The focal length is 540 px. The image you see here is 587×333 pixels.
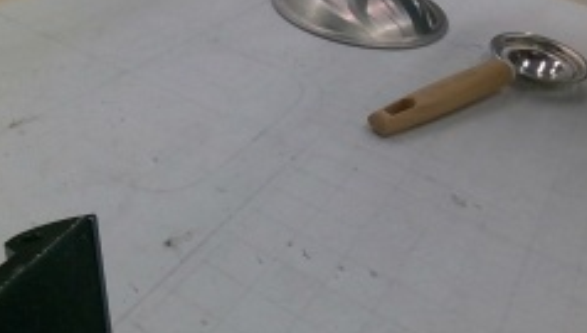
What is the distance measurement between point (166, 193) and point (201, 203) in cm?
1.8

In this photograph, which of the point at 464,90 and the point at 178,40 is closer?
the point at 464,90

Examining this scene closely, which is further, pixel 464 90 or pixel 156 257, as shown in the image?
pixel 464 90

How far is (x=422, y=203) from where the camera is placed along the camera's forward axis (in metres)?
0.278

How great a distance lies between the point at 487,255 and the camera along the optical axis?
0.252 metres

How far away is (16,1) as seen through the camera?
0.404 meters

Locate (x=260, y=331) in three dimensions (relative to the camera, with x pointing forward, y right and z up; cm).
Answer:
(20.1, -1.3, -6.3)

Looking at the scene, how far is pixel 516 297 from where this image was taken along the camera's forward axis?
0.764 feet

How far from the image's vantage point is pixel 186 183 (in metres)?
0.266

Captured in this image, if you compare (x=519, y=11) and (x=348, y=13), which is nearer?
(x=348, y=13)

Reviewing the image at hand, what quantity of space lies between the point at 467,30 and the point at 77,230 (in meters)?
0.458

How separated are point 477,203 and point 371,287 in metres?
0.093

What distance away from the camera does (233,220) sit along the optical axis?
0.818 ft

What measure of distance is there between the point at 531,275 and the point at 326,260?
98mm

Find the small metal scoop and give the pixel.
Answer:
(474, 82)

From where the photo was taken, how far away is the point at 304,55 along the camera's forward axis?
1.307ft

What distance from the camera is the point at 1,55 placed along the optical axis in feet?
1.118

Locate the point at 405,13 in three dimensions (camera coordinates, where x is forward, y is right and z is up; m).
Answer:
(0.450, 0.093, 0.126)
